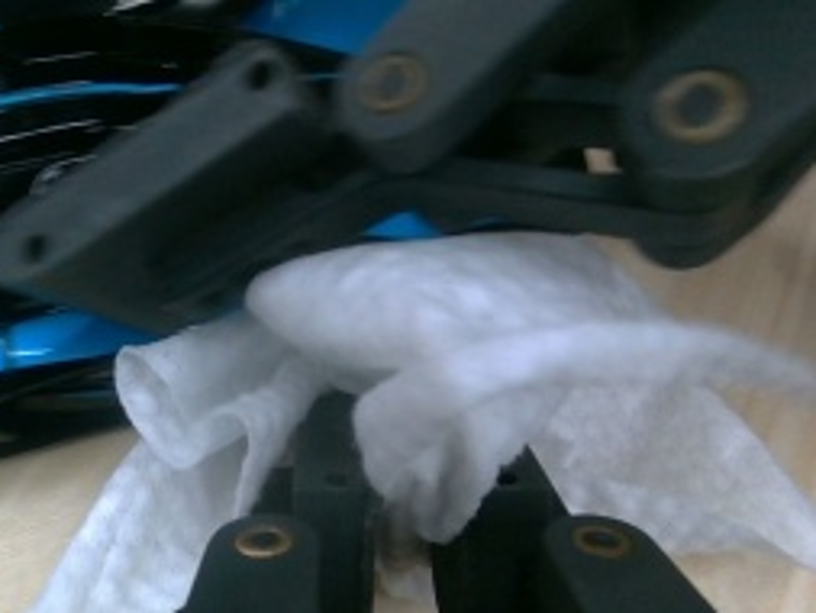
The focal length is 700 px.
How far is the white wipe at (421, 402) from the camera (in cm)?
7.3
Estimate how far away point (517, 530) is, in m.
0.07
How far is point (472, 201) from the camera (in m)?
0.06
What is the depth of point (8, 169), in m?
0.08
